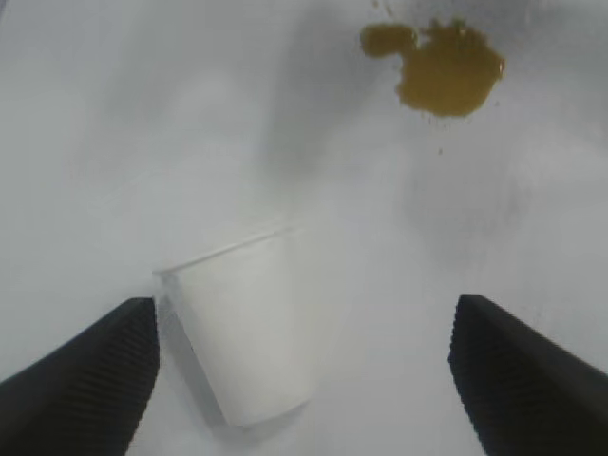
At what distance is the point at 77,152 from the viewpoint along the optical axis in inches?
12.35

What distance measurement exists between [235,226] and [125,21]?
0.158 metres

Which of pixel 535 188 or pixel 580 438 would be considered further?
pixel 535 188

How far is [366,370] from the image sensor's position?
271 millimetres

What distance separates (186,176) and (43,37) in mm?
142

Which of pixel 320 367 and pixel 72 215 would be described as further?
pixel 72 215

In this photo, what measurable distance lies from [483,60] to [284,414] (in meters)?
0.235

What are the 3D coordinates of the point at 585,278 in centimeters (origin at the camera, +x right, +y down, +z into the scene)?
(14.8, 3.5, 26.4)

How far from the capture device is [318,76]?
30.2 cm

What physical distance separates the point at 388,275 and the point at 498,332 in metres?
0.179

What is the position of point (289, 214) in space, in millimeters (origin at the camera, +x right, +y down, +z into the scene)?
(-12, 0, 290)

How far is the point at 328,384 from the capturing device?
0.896 ft

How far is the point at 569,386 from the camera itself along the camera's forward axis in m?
0.079

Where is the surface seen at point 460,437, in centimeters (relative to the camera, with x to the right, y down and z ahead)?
(8.0, 11.9, 26.1)

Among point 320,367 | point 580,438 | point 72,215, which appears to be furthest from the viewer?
point 72,215

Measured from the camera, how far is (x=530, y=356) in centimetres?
8.9

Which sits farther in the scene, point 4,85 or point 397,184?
point 4,85

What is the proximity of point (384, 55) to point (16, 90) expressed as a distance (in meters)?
0.241

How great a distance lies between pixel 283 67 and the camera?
0.306 metres

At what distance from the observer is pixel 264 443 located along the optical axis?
0.274 metres

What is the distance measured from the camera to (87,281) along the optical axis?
0.300 metres

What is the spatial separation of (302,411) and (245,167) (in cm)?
14.5

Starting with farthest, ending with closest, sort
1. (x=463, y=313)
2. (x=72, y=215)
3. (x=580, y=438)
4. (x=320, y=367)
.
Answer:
1. (x=72, y=215)
2. (x=320, y=367)
3. (x=463, y=313)
4. (x=580, y=438)
